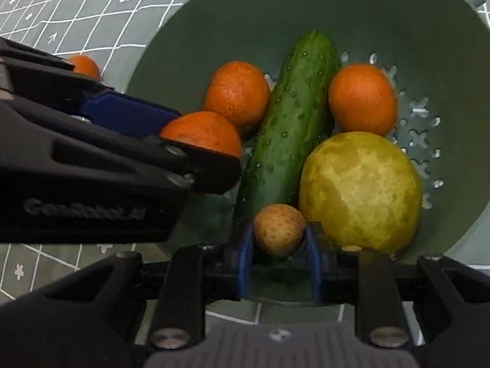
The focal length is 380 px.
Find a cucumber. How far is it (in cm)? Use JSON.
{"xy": [296, 123], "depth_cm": 21.2}
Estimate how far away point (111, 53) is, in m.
0.328
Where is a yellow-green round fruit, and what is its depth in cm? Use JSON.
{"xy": [359, 184], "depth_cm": 16.2}
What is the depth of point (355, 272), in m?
0.099
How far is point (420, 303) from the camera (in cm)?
8.3
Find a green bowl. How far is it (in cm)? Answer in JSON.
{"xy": [390, 16], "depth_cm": 22.2}
